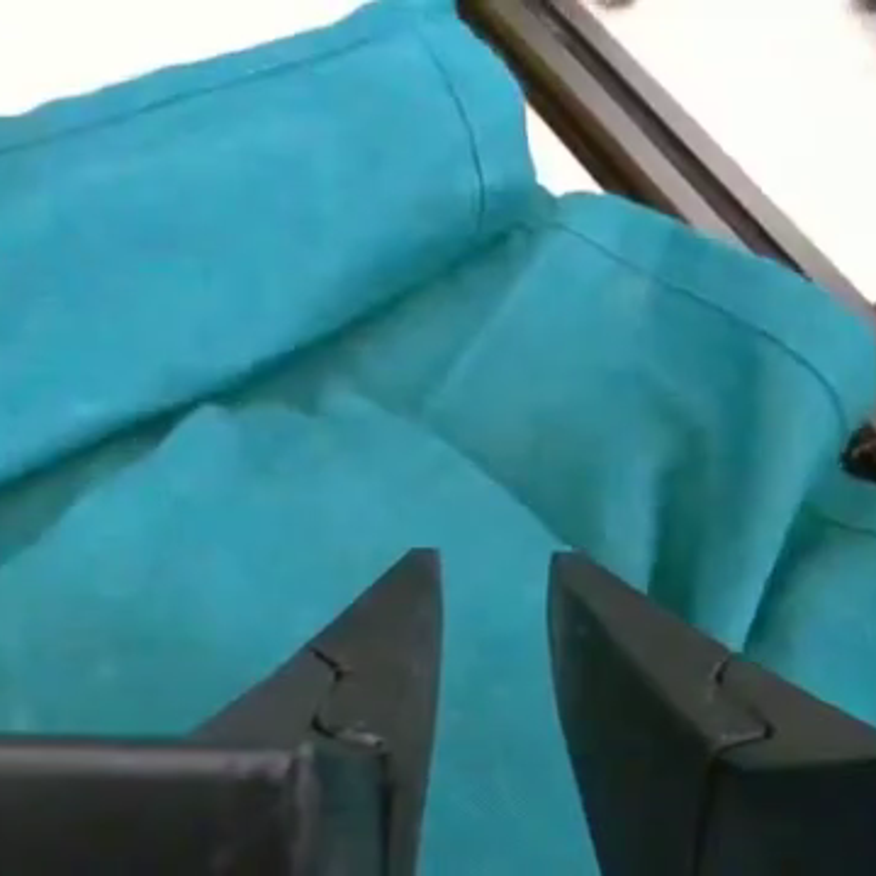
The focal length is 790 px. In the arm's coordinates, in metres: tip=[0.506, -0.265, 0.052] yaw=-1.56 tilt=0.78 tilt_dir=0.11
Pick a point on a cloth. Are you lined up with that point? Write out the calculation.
Cloth: at (137, 351)
Where the gripper would land, going straight down: (494, 626)
Offset right in the picture ≈ -0.071 m
Offset up in the picture ≈ 0.058 m
Picture right, in the arm's axes = (cos(yaw), sin(yaw)) = (cos(-1.56), sin(-1.56)) = (0.011, -1.000)
Picture up, in the arm's axes = (-sin(yaw), cos(yaw)) = (1.000, 0.011)
Move = offset right × picture right + offset up × picture up = -0.071 × (0.011, -1.000) + 0.058 × (1.000, 0.011) = (0.057, 0.072) m
Target = tip + move = (0.506, -0.265) + (0.057, 0.072) = (0.563, -0.193) m
Length of the move = √(0.057² + 0.072²) = 0.092 m
Lined up (within 0.02 m)? 0.092 ≥ 0.02, so no
